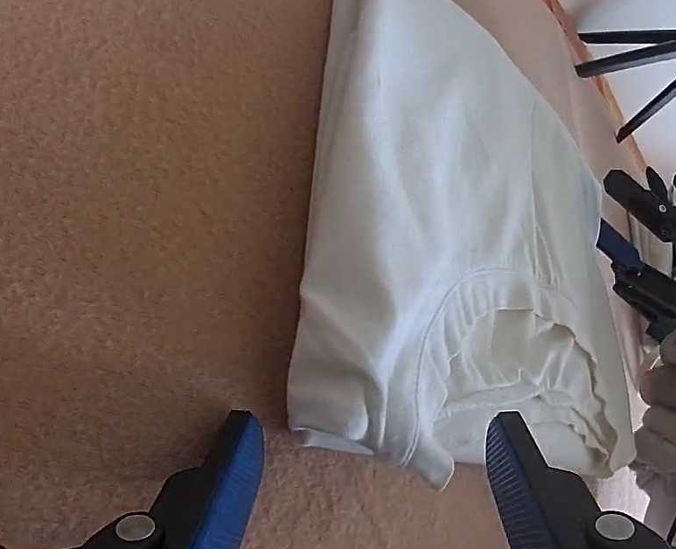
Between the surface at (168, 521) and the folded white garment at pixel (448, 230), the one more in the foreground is the surface at (168, 521).
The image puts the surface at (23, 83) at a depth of 100 mm.
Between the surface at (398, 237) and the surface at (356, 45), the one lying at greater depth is the surface at (356, 45).
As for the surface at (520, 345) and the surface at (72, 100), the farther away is the surface at (520, 345).
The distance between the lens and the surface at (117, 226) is 112 mm.
